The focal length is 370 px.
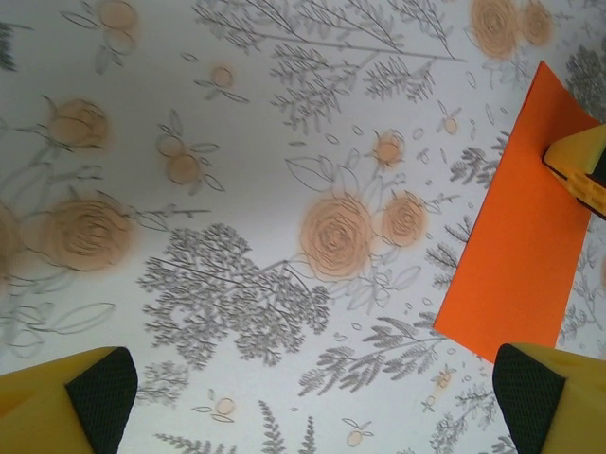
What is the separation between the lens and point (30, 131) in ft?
0.414

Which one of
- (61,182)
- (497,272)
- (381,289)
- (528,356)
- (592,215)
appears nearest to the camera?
(528,356)

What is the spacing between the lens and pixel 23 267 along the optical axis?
0.414 ft

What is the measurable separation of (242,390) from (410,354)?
0.311 feet

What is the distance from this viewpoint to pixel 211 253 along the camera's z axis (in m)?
0.154

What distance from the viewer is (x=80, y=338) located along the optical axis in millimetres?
134

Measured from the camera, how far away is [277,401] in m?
0.169

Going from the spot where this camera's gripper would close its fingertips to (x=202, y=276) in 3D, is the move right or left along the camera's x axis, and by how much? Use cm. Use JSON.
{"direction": "left", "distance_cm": 4.5}

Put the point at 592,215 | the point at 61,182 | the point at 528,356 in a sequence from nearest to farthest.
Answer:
the point at 528,356 → the point at 61,182 → the point at 592,215

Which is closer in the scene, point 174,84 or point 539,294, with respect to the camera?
point 174,84

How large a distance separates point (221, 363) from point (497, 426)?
19.2 centimetres

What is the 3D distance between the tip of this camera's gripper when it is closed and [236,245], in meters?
0.077

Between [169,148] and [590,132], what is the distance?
242 millimetres

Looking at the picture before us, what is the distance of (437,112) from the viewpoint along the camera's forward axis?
20.8 cm

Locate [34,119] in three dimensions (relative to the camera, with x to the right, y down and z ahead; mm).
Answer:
(-94, -38, 127)

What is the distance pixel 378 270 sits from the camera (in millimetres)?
192

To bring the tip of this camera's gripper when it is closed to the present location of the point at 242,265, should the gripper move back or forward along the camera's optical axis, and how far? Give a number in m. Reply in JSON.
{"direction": "forward", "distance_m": 0.067}

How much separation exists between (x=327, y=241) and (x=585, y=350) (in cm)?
24.2

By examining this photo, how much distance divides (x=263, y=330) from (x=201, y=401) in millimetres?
38

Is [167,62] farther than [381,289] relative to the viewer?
No

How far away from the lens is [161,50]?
0.473 feet

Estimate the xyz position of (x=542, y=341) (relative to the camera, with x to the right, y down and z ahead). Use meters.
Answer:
(0.162, 0.079, 0.251)

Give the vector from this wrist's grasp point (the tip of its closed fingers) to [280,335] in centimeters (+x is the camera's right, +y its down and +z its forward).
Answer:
(-1.3, 1.5, 7.5)

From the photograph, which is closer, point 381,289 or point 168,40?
point 168,40

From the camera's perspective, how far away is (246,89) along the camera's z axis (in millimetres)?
159

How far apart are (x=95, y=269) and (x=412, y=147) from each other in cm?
16.2

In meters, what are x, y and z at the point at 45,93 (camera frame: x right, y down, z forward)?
(-0.091, -0.047, 0.128)
